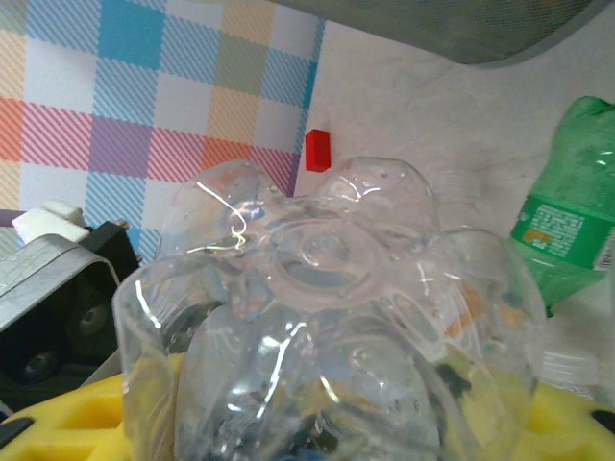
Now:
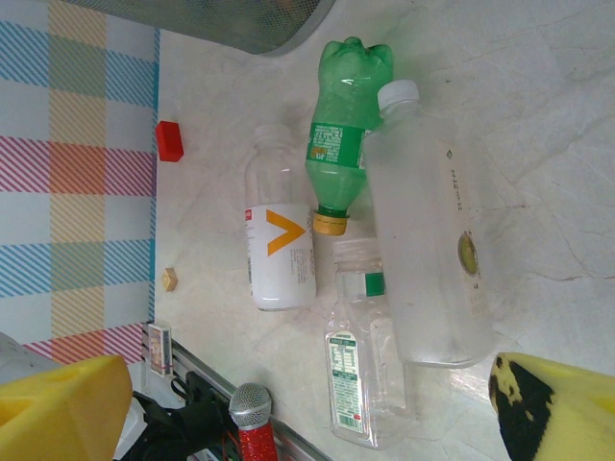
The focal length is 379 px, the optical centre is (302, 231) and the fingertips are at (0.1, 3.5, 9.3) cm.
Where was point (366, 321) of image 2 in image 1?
out of view
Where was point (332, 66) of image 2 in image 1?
[583, 132]
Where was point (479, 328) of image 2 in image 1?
out of view
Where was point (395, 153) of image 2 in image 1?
out of view
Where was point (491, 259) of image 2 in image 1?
out of view
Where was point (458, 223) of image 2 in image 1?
out of view
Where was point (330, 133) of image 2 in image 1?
[562, 219]
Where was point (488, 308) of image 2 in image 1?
out of view
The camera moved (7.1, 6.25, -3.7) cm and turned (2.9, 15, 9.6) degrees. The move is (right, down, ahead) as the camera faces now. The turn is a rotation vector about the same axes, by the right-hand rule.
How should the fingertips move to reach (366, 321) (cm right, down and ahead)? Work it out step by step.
Same point in image 1: out of view, so can't triangulate
Depth by eye ≈ 29.5 cm
Right of the camera = (x − centre x) × depth / focal length = (366 − 302) × 29.5 / 379 = 5.0 cm
Down from the camera = (y − centre y) × depth / focal length = (321 − 231) × 29.5 / 379 = 7.0 cm
From the fingertips = (right, down, depth) − fingertips = (5.0, 7.0, 29.5) − (0.1, 3.5, 9.3) = (4.9, 3.5, 20.2) cm
Would closing now pinch that exact spot? no
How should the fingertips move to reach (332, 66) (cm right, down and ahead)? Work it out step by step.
Same point in image 1: (583, 132)
Lens distortion: small
With the camera's turn undone = (583, 132) rotated by (-2.9, -15, -9.6) degrees = (435, 133)
Parallax in x = 435 − 332 = 103 px
Pixels from centre = 435 − 302 = 133 px
Depth = (focal length × move right − pixels from centre × move ahead) / parallax = (379 × 7.1 − 133 × (-3.7)) / 103 = (2690.9 − (-492.1)) / 103 = 3183 / 103 = 30.9 cm
Right of the camera ≈ 2.4 cm
Down from the camera ≈ -13.6 cm
From the fingertips = (right, down, depth) − fingertips = (2.4, -13.6, 30.9) − (0.1, 3.5, 9.3) = (2.3, -17.1, 21.6) cm
Would closing now pinch that exact spot? no
